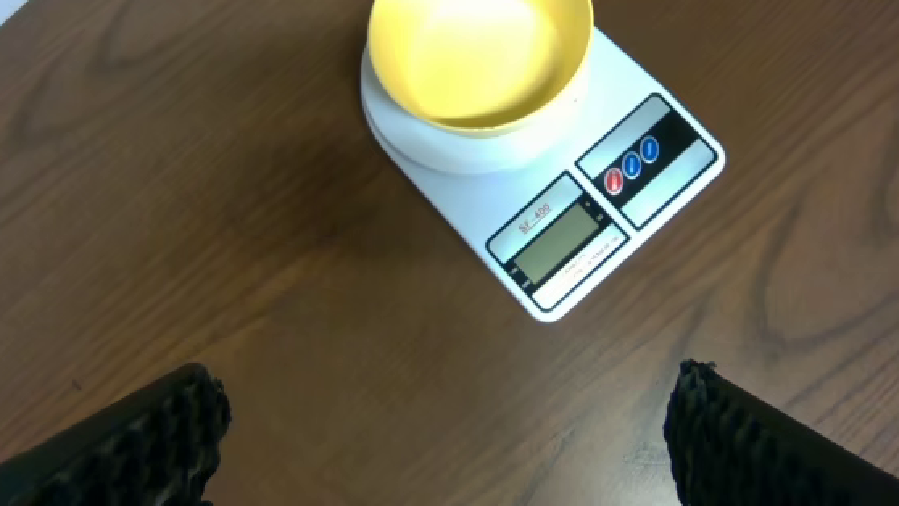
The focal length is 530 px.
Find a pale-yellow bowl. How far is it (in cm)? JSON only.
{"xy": [480, 29], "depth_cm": 31.8}
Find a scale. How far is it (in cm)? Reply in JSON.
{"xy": [555, 194], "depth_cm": 31.4}
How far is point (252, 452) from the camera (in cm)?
32.9
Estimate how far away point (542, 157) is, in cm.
31.8
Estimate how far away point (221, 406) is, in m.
0.095
